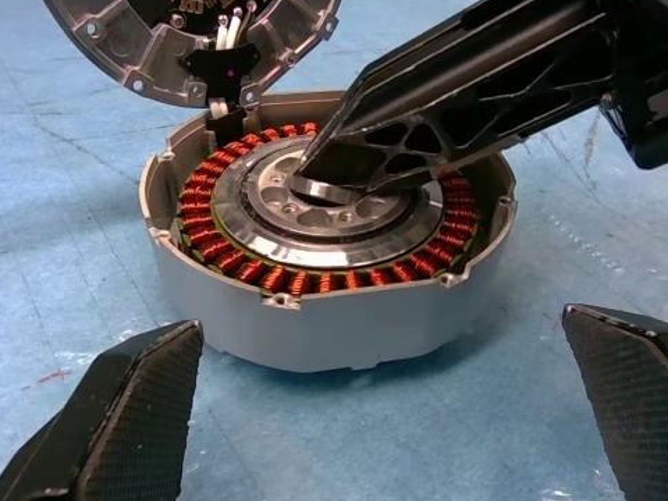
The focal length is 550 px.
Please report the distance between the lens and pixel [57, 221]. A rough figure will do.
171 mm

how far past pixel [131, 432] is pixel [96, 340], depth-wise
A rough figure will do.
65 mm

What's the camera depth reading for the motor housing at [317, 266]? A rough figure will do.
124 mm

Can you measure the motor housing at [317, 266] to pixel [57, 221]? A rough figure will do.
96 mm

Measure the straight-line distance from pixel [131, 432] to pixel [95, 187]. A rough figure will do.
134 mm

Distance of pixel [260, 210] from camera < 320 mm?
yep

Please tell me whether pixel [95, 187] or pixel [521, 430] is farther from the camera.
pixel [95, 187]

Can you tell how far pixel [549, 52] is from the camera? A rough figure will do.
105 mm

